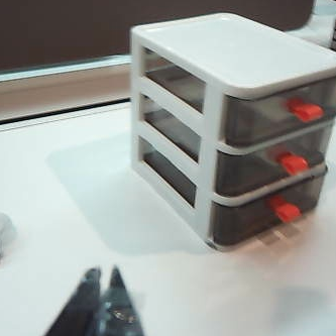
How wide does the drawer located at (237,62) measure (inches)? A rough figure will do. I'd say 8 in.
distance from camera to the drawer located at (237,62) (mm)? Roughly 369 mm.
